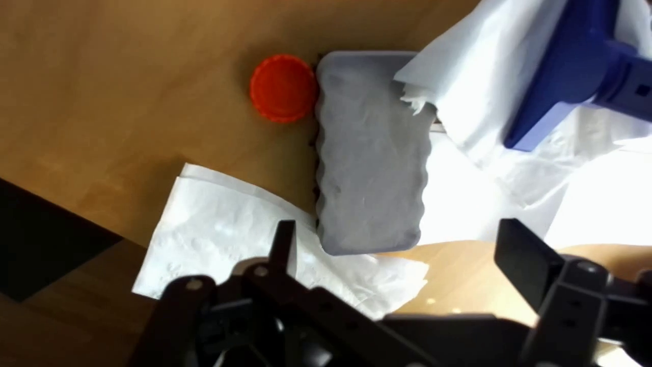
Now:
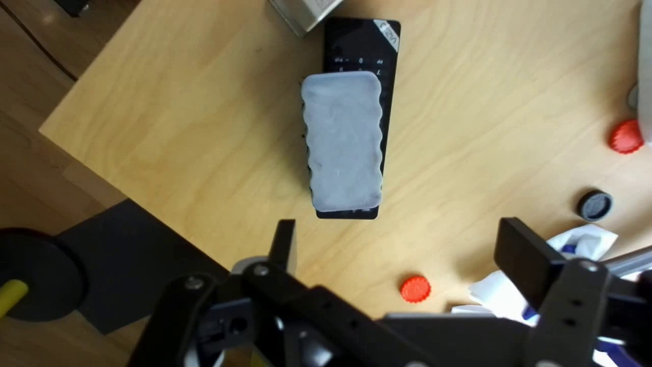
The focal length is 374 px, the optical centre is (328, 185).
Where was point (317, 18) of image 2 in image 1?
out of view
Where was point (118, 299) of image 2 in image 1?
[23, 258]
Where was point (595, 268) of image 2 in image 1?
on the gripper
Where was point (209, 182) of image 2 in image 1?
out of view
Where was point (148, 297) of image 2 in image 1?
[60, 251]
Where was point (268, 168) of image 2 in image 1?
out of view
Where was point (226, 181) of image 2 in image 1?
out of view
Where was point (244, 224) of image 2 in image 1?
out of view
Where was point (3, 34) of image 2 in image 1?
out of view
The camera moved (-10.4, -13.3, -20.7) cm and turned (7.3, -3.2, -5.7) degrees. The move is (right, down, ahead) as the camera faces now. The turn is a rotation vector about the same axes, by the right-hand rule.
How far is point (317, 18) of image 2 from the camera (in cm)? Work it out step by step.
Same point in image 1: out of view, so can't triangulate
Estimated depth ≈ 25.7 cm
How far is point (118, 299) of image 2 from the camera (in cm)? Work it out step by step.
Same point in image 1: (23, 258)
Lens distortion: small
Corrected for the turn = (23, 258) rotated by (-7.3, 3.2, 5.7) degrees = (41, 275)
Disparity in x = 41 - 118 = -77 px
Pixels from centre = 41 - 328 = -287 px
Depth = (focal length × move right - pixels from centre × move ahead) / disparity = (374 × (-10.4) - (-287) × (-20.7)) / (-77) = (-3889.6 - 5940.9) / (-77) = -9830.5 / (-77) = 127.7 cm
